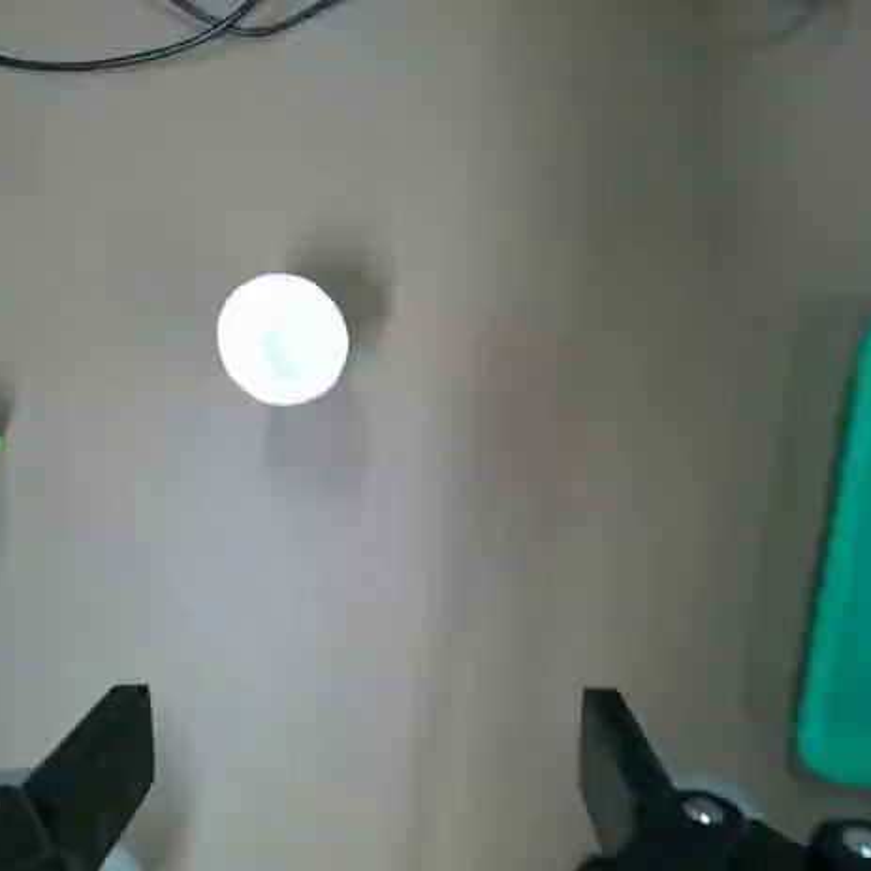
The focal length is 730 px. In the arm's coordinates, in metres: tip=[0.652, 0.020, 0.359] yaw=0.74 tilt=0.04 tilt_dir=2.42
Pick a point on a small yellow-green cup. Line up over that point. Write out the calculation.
Small yellow-green cup: pixel (281, 341)
Where the gripper would land: (409, 488)
Offset right in the picture ≈ -0.071 m
Offset up in the picture ≈ 0.097 m
Picture right, in the arm's axes = (cos(yaw), sin(yaw)) = (cos(0.74), sin(0.74)) = (0.738, 0.674)
Picture up, in the arm's axes = (-sin(yaw), cos(yaw)) = (-0.674, 0.738)
Move = offset right * picture right + offset up * picture up = -0.071 * (0.738, 0.674) + 0.097 * (-0.674, 0.738) = (-0.118, 0.024) m
Goal = tip + move = (0.652, 0.020) + (-0.118, 0.024) = (0.534, 0.044) m
Length of the move = sqrt((-0.118)^2 + 0.024^2) = 0.120 m
Lined up already (within 0.02 m)? 0.120 >= 0.02, so no
